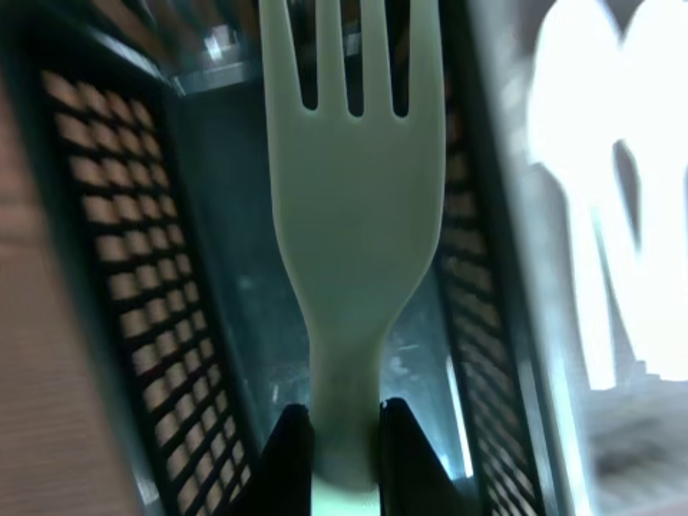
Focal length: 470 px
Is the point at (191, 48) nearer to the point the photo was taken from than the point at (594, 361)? yes
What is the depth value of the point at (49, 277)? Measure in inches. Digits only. 8.7
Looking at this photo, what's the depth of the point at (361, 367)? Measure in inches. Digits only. 3.2
